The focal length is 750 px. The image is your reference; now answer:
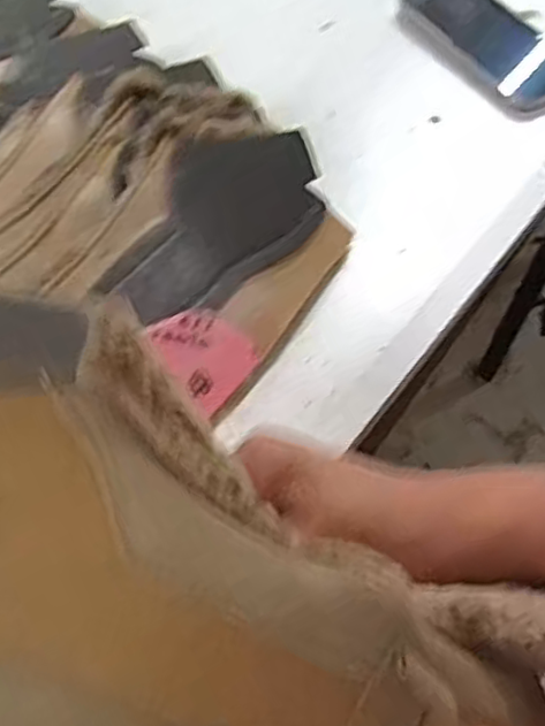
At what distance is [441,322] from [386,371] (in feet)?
0.177

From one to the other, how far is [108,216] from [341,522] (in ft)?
0.675

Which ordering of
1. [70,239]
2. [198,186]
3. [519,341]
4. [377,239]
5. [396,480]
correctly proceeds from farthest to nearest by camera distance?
1. [519,341]
2. [377,239]
3. [198,186]
4. [70,239]
5. [396,480]

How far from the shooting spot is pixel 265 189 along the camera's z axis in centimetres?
42.8

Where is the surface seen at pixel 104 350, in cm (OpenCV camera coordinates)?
(-4.6, -0.3, 20.3)

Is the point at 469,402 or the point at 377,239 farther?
the point at 469,402

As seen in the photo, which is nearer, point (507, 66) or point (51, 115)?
point (51, 115)

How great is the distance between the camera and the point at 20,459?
0.197 m

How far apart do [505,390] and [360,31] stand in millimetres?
784

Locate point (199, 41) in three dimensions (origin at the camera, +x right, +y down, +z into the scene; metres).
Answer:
(-0.058, -0.255, 0.605)

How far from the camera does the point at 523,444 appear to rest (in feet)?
3.967

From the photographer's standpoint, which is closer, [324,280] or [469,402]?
[324,280]

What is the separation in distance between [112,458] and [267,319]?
0.230 metres

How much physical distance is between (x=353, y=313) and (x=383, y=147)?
6.04 inches

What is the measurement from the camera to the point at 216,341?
0.401 meters

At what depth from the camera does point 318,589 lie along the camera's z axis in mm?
195

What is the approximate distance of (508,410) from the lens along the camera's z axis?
126.8 cm

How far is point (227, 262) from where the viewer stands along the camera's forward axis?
412 millimetres

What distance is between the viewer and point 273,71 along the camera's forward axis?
23.04 inches

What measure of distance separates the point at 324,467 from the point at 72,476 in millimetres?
115

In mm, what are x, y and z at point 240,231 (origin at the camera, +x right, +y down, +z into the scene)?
(-18, -72, 416)

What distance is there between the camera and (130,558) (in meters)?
0.189

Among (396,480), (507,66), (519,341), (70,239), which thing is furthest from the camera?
(519,341)
